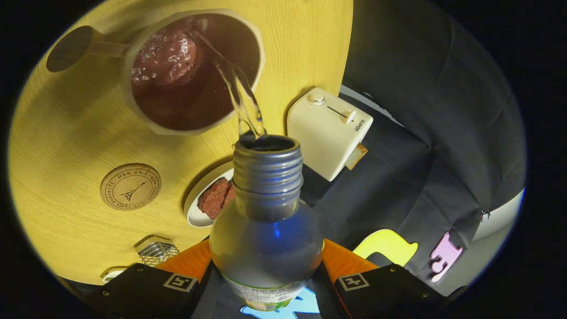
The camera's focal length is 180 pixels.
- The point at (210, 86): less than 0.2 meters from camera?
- yes
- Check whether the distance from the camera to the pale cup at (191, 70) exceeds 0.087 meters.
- yes
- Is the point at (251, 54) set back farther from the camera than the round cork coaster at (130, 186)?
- no
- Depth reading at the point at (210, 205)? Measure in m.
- approximately 0.349 meters
